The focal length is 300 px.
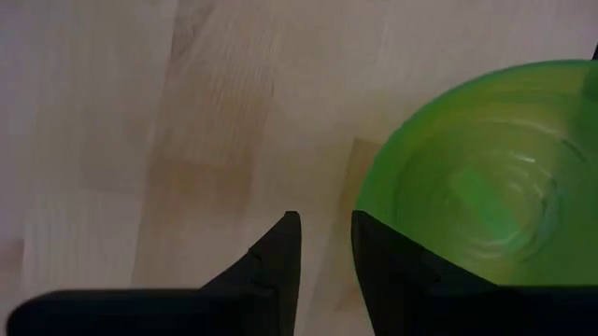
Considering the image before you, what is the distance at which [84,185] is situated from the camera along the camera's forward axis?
5.01 inches

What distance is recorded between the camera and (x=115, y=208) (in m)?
0.131

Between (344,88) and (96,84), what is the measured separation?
105 mm

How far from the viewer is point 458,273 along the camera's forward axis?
63 mm

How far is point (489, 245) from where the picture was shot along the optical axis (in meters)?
0.152

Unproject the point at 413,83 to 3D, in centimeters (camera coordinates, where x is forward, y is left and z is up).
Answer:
(14.8, -5.5, 4.3)

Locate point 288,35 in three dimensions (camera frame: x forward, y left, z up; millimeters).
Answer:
(132, 6, 60)

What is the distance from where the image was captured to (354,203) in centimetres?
15.4

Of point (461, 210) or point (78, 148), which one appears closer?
point (78, 148)

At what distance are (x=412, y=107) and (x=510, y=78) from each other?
47 millimetres

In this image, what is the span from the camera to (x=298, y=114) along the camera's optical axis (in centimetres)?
14.0

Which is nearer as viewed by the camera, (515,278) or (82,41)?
(82,41)

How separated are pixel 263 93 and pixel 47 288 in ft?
0.423

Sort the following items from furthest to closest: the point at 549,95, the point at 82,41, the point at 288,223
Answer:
the point at 549,95, the point at 82,41, the point at 288,223

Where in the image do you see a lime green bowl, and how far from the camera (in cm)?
(486, 187), 14.7 cm

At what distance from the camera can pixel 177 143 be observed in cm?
13.2

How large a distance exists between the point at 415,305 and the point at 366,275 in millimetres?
27

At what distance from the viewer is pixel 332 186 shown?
5.91 inches
